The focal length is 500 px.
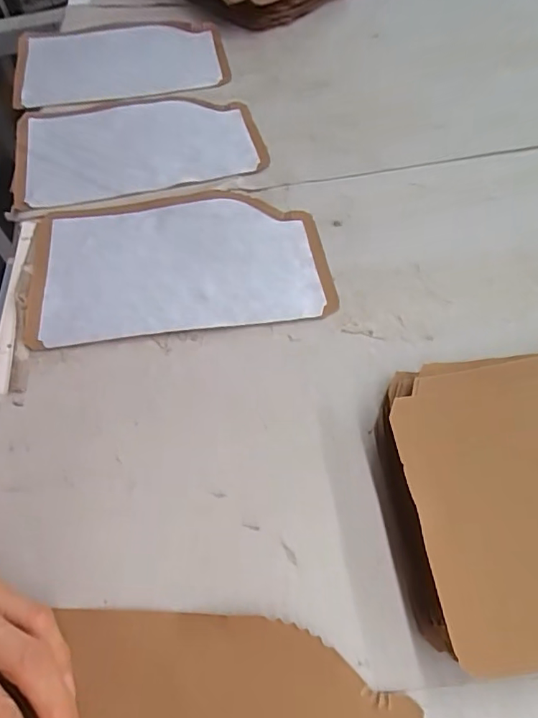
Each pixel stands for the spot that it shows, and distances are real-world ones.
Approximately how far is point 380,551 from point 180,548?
10.9cm

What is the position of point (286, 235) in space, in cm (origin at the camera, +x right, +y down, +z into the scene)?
(1.3, -9.5, 39.1)

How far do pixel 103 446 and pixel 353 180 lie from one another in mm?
292

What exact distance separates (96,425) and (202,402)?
0.068 meters

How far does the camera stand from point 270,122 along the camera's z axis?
49.5 centimetres

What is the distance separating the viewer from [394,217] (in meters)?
0.401

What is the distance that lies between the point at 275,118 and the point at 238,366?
0.290m

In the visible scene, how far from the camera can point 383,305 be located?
13.99 inches

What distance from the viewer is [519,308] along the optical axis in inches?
13.89

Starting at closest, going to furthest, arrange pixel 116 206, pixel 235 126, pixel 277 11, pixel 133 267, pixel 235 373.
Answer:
pixel 235 373 → pixel 133 267 → pixel 116 206 → pixel 235 126 → pixel 277 11

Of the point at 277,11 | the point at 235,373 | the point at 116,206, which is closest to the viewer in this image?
the point at 235,373

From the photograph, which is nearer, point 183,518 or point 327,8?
point 183,518

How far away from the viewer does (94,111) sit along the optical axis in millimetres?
507

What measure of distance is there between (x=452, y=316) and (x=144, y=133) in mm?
334

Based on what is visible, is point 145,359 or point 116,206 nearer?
point 145,359

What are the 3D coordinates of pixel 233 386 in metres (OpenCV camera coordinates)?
(-0.024, 0.018, 0.326)

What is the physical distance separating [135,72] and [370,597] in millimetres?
593

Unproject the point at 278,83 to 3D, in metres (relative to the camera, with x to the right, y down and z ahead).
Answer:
(0.009, -0.274, 0.512)

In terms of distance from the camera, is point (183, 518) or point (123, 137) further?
point (123, 137)

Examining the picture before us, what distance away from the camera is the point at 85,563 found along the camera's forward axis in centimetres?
26.7

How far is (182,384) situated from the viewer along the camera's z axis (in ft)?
1.065

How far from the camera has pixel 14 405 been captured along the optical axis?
0.319m

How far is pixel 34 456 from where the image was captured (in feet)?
0.994
